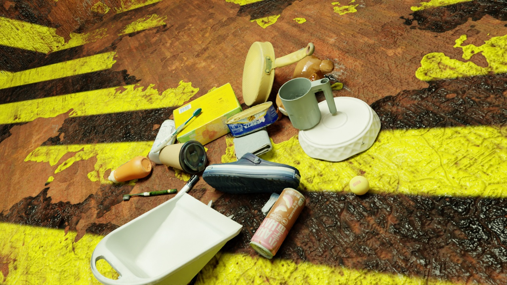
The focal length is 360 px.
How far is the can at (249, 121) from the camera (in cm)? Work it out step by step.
Opposite edges: (229, 129), (275, 109)
True size parallel to the image plane ~ 14.0 cm
Size in the image = sqrt((275 - 229)**2 + (129 - 109)**2) = 50 px
Distance from the camera = focal length * true size / size in the image = 360 * 14.0 / 50 = 100.8 cm
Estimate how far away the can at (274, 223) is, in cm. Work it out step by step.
Opposite edges: (298, 191), (259, 253)
True size parallel to the image plane ~ 15.6 cm
Size in the image = sqrt((298 - 259)**2 + (253 - 191)**2) = 73 px
Distance from the camera = focal length * true size / size in the image = 360 * 15.6 / 73 = 76.9 cm
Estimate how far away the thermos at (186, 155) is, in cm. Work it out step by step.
Opposite edges: (158, 157), (207, 157)
True size parallel to the image plane ~ 13.7 cm
Size in the image = 207 - 158 = 49 px
Distance from the camera = focal length * true size / size in the image = 360 * 13.7 / 49 = 100.7 cm
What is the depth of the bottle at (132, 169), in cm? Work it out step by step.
Opposite edges: (109, 180), (150, 160)
True size parallel to the image plane ~ 13.8 cm
Size in the image = sqrt((150 - 109)**2 + (180 - 160)**2) = 46 px
Distance from the camera = focal length * true size / size in the image = 360 * 13.8 / 46 = 108.0 cm
